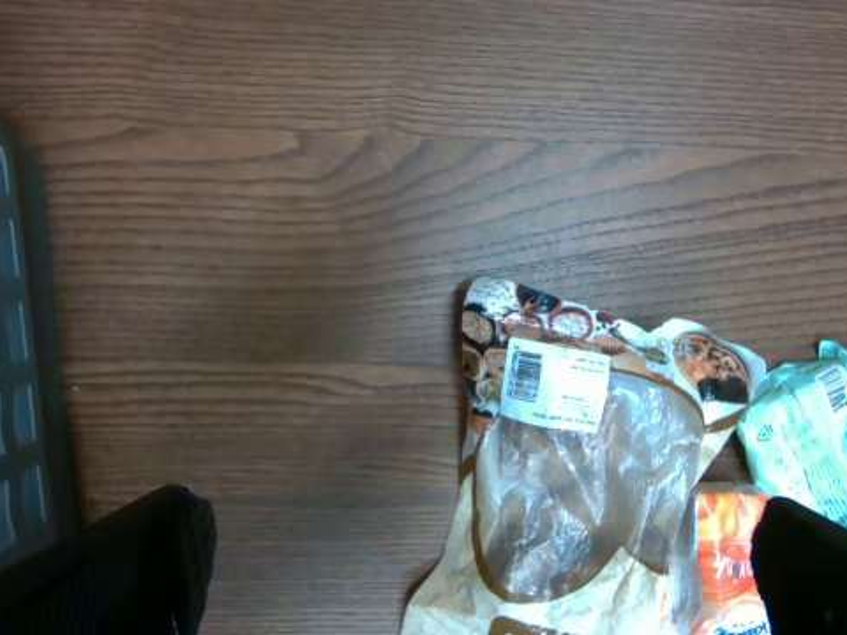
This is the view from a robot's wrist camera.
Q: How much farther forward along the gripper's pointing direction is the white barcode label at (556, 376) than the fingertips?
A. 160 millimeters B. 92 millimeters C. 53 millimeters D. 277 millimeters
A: A
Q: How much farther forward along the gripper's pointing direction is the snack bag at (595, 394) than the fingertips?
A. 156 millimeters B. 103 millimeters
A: A
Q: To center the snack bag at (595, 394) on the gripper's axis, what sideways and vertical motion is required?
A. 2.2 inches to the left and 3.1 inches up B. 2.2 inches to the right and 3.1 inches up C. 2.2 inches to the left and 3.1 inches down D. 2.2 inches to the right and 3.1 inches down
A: D
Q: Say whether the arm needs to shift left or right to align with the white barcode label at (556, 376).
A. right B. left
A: A
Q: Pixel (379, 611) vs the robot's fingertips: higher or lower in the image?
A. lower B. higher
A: A
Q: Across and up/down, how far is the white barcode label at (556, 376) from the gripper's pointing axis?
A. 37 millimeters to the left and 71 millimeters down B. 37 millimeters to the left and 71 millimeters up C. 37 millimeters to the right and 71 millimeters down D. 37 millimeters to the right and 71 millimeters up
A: C
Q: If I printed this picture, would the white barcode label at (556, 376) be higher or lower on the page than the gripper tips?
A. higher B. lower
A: A
